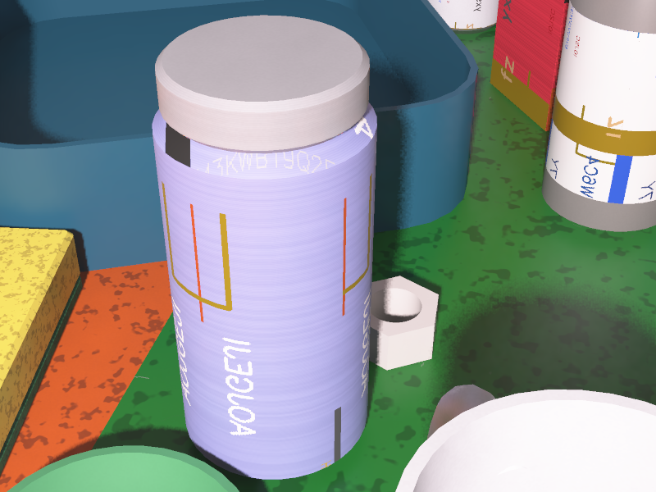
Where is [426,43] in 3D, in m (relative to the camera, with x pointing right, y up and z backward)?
(0.050, 0.103, -0.512)

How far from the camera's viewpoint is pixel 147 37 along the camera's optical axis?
614mm

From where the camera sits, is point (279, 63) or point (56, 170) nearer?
point (279, 63)

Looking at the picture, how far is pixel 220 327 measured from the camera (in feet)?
0.96

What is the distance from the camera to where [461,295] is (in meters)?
0.41

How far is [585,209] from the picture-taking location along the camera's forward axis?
17.71 inches

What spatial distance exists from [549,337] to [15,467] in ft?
0.67

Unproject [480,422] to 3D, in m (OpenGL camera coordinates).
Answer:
(0.030, -0.035, -0.198)

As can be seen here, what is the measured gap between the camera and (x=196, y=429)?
33.0 centimetres

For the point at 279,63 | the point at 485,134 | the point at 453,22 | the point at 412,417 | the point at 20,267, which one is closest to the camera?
the point at 279,63

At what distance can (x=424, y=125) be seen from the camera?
424mm

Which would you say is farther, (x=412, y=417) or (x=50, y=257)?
(x=50, y=257)

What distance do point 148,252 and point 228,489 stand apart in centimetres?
14.8

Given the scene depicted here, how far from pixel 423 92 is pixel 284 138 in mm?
285

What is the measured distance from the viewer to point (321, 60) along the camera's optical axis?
0.886 ft

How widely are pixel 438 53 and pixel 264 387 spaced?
0.817 feet

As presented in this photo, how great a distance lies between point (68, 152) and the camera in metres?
0.39
